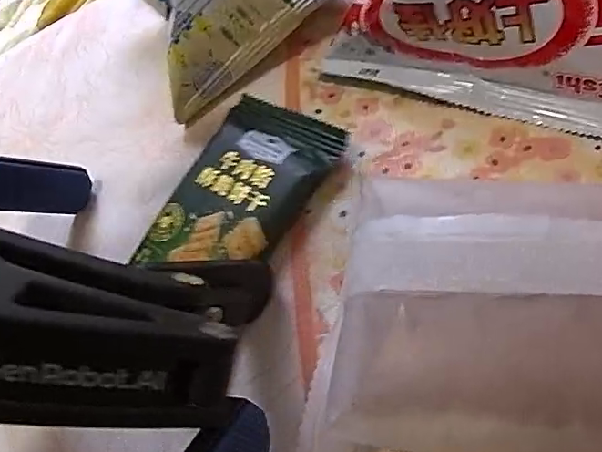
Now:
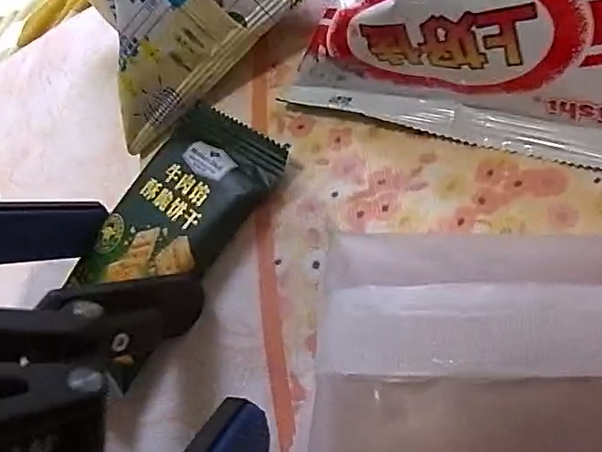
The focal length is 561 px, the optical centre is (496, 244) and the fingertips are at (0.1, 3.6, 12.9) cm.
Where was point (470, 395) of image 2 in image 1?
[484, 308]
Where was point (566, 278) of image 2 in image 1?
[570, 214]
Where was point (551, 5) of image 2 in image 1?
out of view
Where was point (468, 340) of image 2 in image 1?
[485, 261]
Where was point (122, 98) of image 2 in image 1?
[172, 69]
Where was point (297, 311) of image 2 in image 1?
[324, 254]
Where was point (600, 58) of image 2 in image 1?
out of view
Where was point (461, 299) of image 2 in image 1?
[479, 227]
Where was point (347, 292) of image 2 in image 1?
[378, 221]
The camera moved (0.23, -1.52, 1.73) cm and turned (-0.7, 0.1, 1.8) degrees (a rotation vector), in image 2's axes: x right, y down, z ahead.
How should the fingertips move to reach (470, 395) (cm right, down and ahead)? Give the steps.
Match in image 1: (484, 308)
Lens distortion: small
With the camera's turn undone = (484, 308) rotated by (0.7, -0.1, -1.8) degrees = (485, 301)
Parallax in y = 301 - 395 = -94 px
Pixels from centre = 301 - 244 = 57 px
Depth = (focal length * move down - pixels from centre * move ahead) / parallax = (561 * (-1.52) - 57 * 1.73) / (-94) = (-852.72 - 98.61) / (-94) = -951.33 / (-94) = 10.1 cm
Right of the camera = (x - centre x) * depth / focal length = (470 - 496) * 10.1 / 561 = -0.5 cm
Down from the camera = (y - centre y) * depth / focal length = (395 - 244) * 10.1 / 561 = 2.7 cm
Offset = (right, down, depth) - fingertips = (-0.5, 2.7, 10.1) - (0.1, 3.6, 12.9) = (-0.6, -0.9, -2.8) cm
Is that point where the fingertips would close? maybe
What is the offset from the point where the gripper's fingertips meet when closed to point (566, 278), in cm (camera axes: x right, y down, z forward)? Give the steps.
Match in image 1: (570, 214)
Lens distortion: small
With the camera's turn undone = (570, 214) rotated by (0.7, -0.1, -1.8) degrees = (568, 205)
Parallax in y = 205 - 278 = -73 px
Pixels from centre = 205 - 244 = -39 px
Depth = (focal length * move down - pixels from centre * move ahead) / parallax = (561 * (-1.52) - (-39) * 1.73) / (-73) = (-852.72 - (-67.47)) / (-73) = -785.25 / (-73) = 10.8 cm
Right of the camera = (x - centre x) * depth / focal length = (566 - 496) * 10.8 / 561 = 1.3 cm
Down from the camera = (y - centre y) * depth / focal length = (278 - 244) * 10.8 / 561 = 0.7 cm
Offset = (right, down, depth) - fingertips = (1.3, 0.7, 10.8) - (0.1, 3.6, 12.9) = (1.2, -2.9, -2.1) cm
Is that point where the fingertips would close? no
